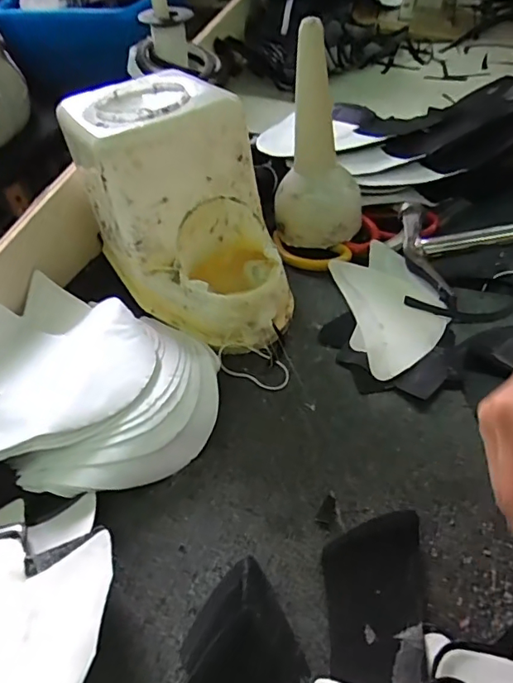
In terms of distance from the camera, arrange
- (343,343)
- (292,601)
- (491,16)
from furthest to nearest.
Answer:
(491,16) > (343,343) > (292,601)

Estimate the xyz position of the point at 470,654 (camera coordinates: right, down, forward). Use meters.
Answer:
(0.110, 0.161, 0.268)

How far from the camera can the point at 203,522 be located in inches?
13.84

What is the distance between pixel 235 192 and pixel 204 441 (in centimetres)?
22.5

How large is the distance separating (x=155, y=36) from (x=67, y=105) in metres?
0.159

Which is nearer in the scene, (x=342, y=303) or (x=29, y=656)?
(x=29, y=656)

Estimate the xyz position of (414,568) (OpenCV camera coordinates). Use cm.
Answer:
(9.5, 13.7, 31.6)

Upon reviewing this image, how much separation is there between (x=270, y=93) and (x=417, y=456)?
0.670 meters

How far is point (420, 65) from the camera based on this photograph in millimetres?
836

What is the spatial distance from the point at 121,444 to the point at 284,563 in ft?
0.445

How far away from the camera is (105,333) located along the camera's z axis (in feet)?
1.407

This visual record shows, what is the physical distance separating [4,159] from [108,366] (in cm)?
132.6

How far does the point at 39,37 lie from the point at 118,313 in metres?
1.551

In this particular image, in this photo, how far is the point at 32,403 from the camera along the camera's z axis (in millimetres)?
388

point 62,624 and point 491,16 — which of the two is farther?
point 491,16

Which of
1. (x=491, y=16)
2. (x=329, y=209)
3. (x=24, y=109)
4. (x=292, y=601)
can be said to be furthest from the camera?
(x=24, y=109)

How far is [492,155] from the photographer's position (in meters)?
0.573

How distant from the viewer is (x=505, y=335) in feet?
1.434

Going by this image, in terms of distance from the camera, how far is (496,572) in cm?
31.2

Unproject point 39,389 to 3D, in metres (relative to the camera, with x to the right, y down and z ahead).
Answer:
(-0.166, 0.037, 0.401)

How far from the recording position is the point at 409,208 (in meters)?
0.533

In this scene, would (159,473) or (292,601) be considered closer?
(292,601)

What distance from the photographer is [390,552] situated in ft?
1.054
